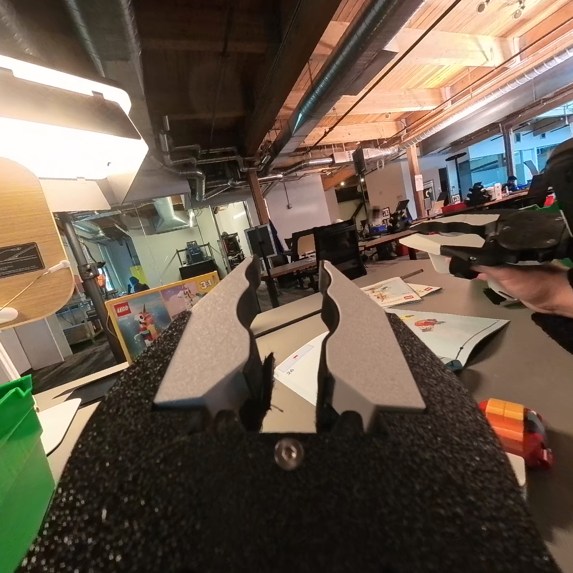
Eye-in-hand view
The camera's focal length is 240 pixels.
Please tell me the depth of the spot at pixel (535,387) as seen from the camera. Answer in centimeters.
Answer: 18.7 centimeters
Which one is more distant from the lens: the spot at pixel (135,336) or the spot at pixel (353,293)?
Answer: The spot at pixel (135,336)
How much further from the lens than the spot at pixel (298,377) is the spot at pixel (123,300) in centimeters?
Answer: 12.5 centimeters
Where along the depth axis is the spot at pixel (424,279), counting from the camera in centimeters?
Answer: 56.5 centimeters
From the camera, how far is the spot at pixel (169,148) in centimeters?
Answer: 388.4 centimeters
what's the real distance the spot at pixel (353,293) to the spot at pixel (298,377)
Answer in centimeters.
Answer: 20.8 centimeters
